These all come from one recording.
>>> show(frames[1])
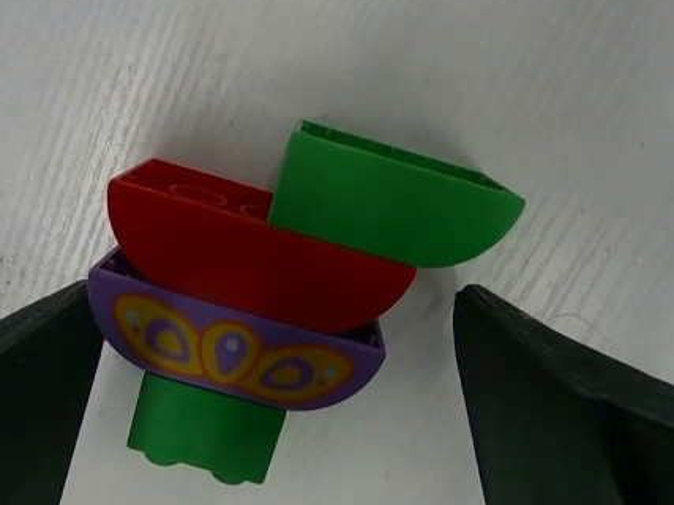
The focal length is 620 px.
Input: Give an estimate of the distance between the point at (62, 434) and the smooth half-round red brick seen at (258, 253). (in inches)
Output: 2.1 inches
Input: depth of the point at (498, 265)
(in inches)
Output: 6.2 inches
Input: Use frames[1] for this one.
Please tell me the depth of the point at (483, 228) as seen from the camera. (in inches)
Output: 4.8 inches
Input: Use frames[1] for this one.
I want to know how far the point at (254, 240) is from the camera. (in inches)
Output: 4.7 inches
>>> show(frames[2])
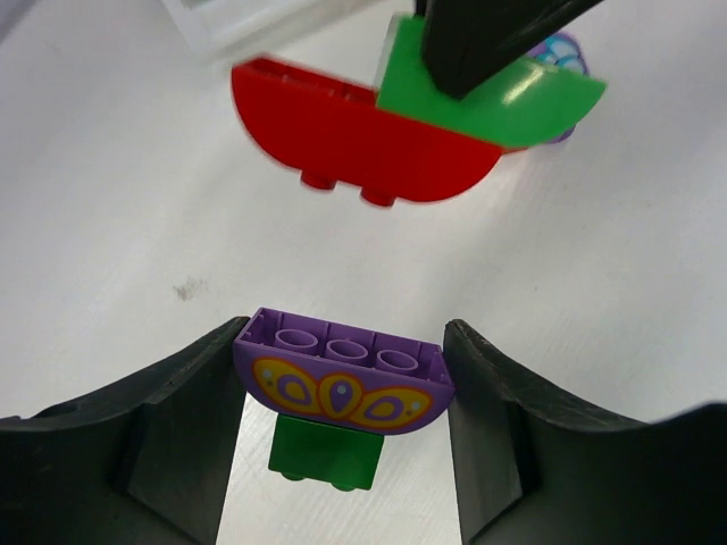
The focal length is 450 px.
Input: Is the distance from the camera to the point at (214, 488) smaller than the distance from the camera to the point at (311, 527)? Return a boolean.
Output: true
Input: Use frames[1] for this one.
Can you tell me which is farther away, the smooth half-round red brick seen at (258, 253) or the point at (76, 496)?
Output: the point at (76, 496)
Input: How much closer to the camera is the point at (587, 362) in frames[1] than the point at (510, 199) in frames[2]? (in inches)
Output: 7.5 inches
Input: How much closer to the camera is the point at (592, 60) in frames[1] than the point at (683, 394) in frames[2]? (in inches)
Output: 4.5 inches
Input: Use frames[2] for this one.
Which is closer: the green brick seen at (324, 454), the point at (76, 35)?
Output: the green brick seen at (324, 454)
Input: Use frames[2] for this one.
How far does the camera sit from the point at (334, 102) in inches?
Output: 3.8 inches
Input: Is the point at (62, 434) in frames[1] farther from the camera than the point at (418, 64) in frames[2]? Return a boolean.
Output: true
